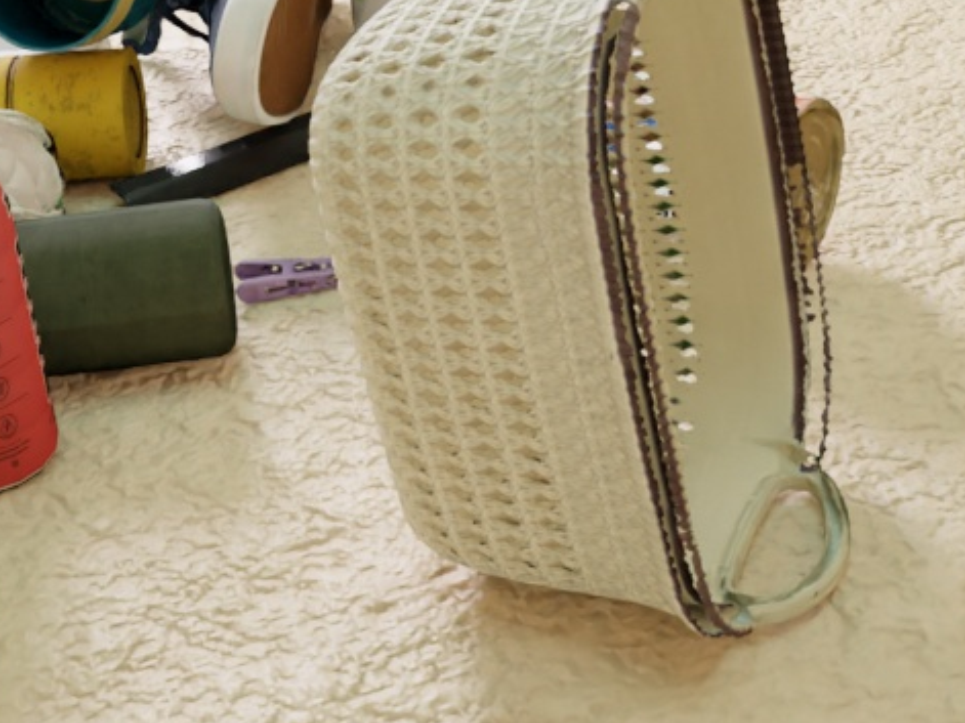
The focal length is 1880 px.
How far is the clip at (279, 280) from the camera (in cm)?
88.9
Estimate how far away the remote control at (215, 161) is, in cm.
99.8
